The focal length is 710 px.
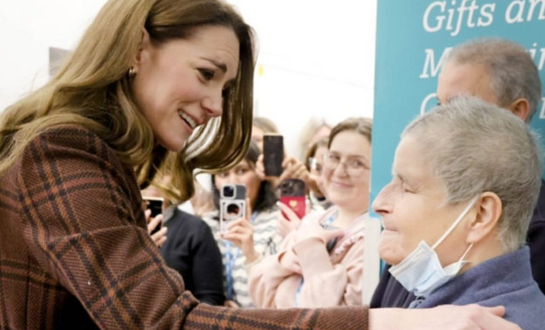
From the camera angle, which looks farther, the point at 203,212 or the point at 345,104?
the point at 345,104

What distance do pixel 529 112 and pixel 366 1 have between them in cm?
285

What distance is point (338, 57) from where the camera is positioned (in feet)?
16.1

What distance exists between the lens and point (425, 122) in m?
1.43

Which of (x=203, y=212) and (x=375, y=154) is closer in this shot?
(x=375, y=154)

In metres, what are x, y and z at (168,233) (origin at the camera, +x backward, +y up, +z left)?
(-3.08, -0.30, 0.45)

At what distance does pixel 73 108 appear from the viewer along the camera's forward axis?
128 cm

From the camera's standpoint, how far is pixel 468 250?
4.50 ft

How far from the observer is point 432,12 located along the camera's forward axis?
2123 millimetres

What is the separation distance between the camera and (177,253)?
3.01 meters

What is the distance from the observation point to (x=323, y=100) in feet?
16.7

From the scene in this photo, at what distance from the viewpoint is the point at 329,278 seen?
93.0 inches

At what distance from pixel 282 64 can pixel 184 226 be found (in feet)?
6.71

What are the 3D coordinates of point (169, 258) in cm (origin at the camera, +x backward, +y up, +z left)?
(-301, -40, 43)

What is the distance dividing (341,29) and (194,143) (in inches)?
124

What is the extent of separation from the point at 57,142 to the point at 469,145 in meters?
0.75

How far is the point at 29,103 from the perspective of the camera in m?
1.34

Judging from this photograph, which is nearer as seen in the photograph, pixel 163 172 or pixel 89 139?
pixel 89 139

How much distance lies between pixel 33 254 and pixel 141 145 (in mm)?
272

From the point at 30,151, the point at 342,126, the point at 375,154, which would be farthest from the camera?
the point at 342,126

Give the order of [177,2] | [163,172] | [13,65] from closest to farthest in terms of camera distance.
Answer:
[177,2] < [163,172] < [13,65]

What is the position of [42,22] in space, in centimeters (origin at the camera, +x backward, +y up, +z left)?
(-346, 69, 112)

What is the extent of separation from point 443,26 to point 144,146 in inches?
45.1
